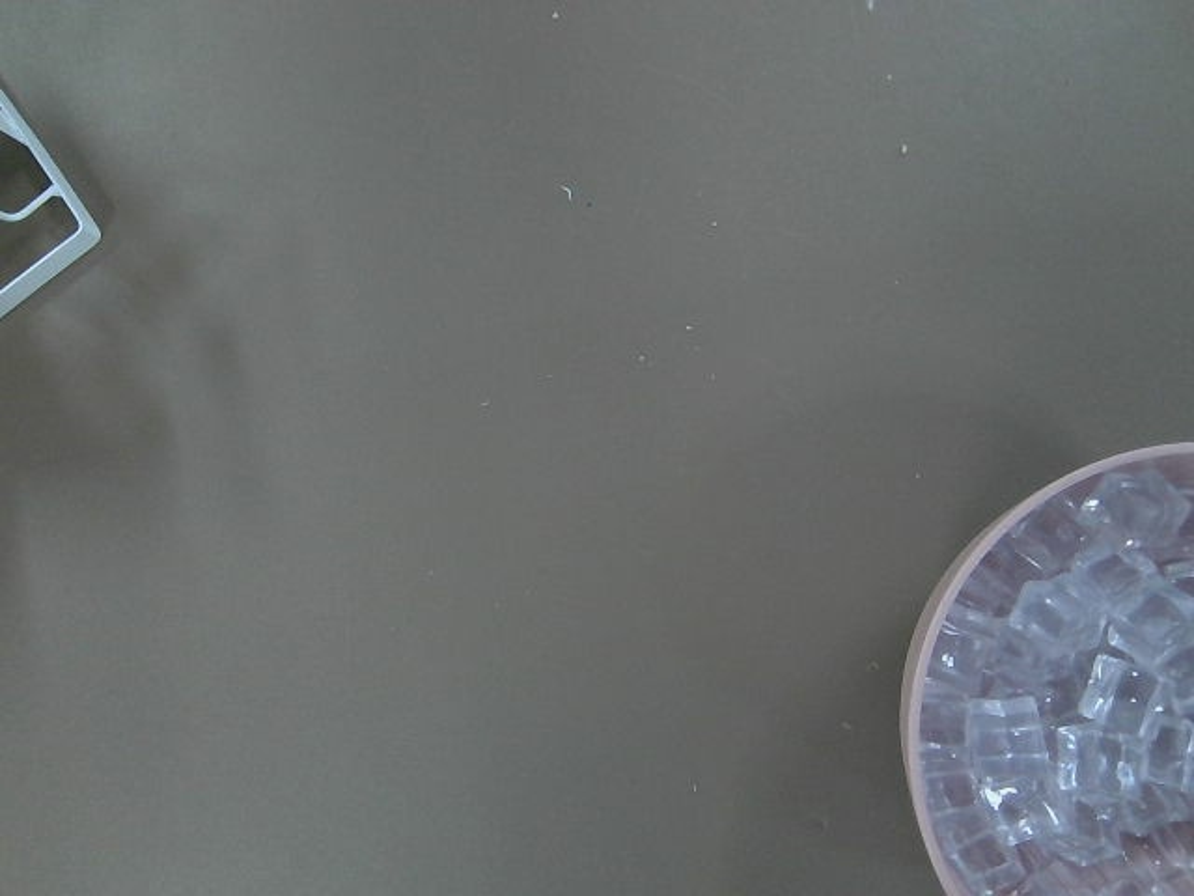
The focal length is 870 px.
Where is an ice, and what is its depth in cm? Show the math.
Location: (1125, 699)
Opposite edges: (1088, 682), (1158, 717)
Span in pixels = sqrt((1158 - 1088)^2 + (717 - 682)^2) = 78 px
Physical span ≈ 2.7 cm
Depth = focal length * physical span / span in pixels = 870 * 2.7 / 78 = 30.1 cm
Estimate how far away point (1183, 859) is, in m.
0.316
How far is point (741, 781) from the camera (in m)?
0.375
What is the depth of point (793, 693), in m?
0.377
